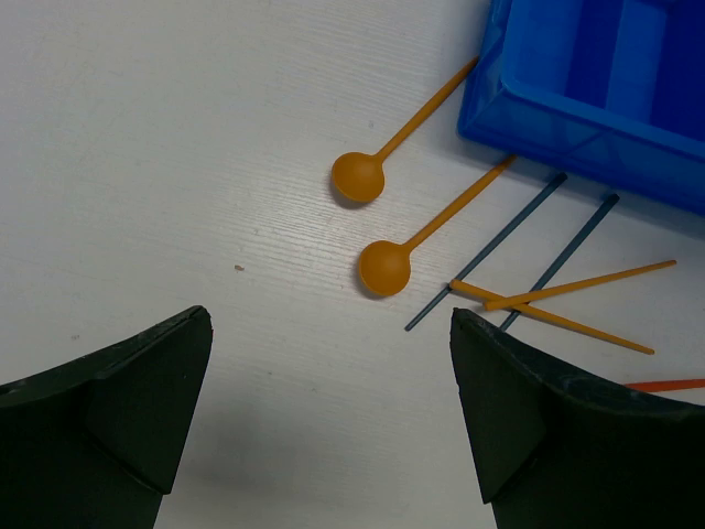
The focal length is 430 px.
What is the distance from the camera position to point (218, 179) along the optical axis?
0.322 metres

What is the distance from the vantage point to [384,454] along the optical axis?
1.046ft

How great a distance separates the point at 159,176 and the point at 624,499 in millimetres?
326

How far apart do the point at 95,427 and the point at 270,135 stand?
0.924 feet

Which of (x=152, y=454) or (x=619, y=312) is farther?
(x=619, y=312)

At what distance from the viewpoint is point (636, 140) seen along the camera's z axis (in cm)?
28.7

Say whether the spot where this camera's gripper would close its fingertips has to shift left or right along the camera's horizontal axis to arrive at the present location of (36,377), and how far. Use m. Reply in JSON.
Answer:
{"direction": "left", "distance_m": 0.054}

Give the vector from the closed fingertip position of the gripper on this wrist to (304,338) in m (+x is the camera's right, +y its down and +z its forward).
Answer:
(-0.024, 0.035, 0.170)

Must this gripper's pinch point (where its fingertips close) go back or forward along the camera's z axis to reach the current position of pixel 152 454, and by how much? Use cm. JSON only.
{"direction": "back", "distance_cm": 4.3}

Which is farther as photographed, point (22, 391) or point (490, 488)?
point (490, 488)

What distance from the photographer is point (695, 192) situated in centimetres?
33.8

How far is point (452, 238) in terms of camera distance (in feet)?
1.125

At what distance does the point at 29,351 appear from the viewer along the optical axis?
11.54 inches

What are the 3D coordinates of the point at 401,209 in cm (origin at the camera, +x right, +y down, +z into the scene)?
(4.5, -4.6, 33.9)

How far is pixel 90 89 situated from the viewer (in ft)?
1.036

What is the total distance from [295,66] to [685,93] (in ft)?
1.049

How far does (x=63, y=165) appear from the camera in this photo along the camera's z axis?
0.308m

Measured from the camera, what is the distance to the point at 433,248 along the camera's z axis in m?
0.340

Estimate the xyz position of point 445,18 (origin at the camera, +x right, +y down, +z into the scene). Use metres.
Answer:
(0.085, -0.211, 0.361)

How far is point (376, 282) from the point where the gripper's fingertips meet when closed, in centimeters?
16.6

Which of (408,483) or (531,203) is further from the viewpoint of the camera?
(531,203)

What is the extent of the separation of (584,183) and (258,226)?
27.4cm

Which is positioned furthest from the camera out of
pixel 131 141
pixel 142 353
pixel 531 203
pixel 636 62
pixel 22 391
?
pixel 636 62

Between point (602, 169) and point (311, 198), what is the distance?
23.1cm

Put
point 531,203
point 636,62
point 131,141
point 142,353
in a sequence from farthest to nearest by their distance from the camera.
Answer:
point 636,62, point 531,203, point 131,141, point 142,353

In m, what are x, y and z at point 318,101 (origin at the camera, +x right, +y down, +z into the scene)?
(-0.020, -0.131, 0.338)

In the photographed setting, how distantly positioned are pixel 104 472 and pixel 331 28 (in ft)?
1.155
